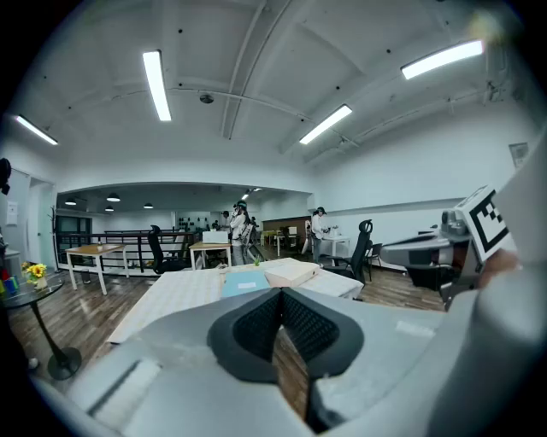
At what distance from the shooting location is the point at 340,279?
75.0cm

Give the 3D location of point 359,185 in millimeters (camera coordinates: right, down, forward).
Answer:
(1926, -879, 2710)

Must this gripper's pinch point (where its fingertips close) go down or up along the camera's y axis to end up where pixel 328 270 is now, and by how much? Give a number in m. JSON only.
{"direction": "down", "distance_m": 0.438}

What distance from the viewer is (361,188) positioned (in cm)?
268.5

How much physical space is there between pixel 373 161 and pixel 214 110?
3.62 metres

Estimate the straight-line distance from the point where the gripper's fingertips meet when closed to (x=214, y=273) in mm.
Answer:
998

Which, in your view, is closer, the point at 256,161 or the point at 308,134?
the point at 308,134

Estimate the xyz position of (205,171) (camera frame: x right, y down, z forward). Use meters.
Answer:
(-1.671, -1.170, 2.639)

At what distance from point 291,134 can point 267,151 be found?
801 mm

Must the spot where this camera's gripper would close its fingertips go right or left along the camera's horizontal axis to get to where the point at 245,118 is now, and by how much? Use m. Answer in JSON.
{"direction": "left", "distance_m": 0.689}

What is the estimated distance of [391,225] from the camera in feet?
7.03

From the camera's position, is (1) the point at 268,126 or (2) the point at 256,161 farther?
(2) the point at 256,161

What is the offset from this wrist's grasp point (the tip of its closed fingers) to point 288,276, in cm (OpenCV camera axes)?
(5.3, 26.0, 61.0)

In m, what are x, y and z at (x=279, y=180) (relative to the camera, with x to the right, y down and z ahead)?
(0.028, -1.163, 3.461)

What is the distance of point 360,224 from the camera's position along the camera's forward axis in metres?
1.49

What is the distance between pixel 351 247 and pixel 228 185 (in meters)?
3.46

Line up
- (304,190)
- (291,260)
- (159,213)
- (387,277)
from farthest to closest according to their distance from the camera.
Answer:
(159,213), (304,190), (387,277), (291,260)

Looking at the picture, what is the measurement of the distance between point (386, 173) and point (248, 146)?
10.956 feet

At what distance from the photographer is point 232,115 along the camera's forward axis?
2143 mm

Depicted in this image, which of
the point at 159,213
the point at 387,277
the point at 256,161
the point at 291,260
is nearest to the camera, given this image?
the point at 291,260

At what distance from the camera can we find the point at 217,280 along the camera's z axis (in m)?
0.79

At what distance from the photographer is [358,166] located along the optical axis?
2674mm

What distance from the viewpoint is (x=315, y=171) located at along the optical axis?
3.97m

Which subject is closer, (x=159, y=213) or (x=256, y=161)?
(x=256, y=161)

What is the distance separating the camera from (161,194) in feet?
14.31

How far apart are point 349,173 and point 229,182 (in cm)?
297.4

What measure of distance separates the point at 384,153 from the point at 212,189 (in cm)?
621.3
